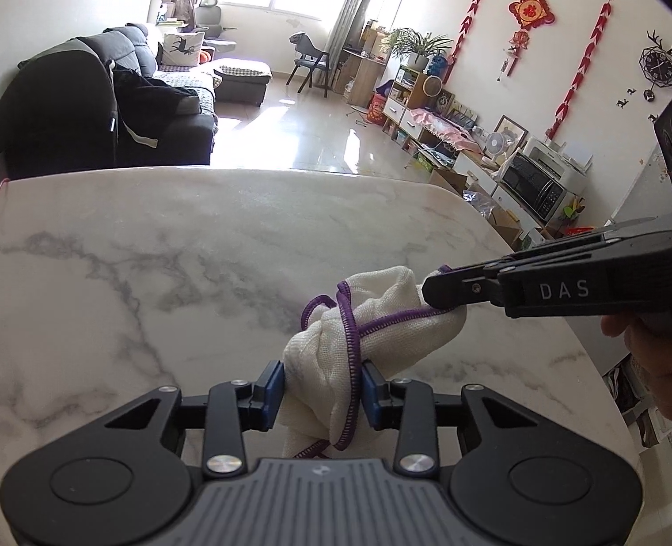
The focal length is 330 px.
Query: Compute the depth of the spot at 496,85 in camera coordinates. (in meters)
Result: 2.24 m
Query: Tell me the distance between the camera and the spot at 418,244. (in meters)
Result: 0.38 m
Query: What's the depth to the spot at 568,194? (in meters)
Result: 1.59 m
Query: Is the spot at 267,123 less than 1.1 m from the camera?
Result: No
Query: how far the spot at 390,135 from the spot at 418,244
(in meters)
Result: 3.30 m
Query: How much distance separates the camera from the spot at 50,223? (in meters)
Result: 0.23 m
